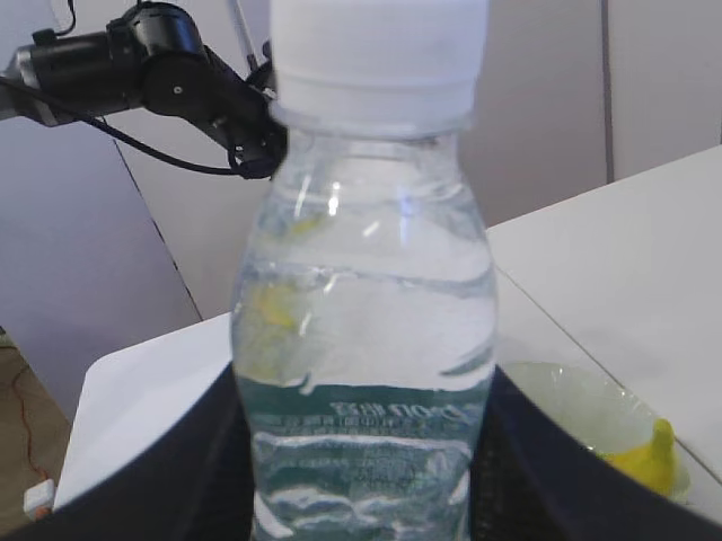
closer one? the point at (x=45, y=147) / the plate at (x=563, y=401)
I'd say the plate at (x=563, y=401).
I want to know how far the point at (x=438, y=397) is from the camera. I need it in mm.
It's roughly 82 millimetres from the lens.
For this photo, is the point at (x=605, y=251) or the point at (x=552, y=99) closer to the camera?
The closer one is the point at (x=605, y=251).
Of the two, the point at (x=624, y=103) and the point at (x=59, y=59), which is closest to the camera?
The point at (x=59, y=59), I think.
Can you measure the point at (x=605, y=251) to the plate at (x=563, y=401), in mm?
~310 millimetres
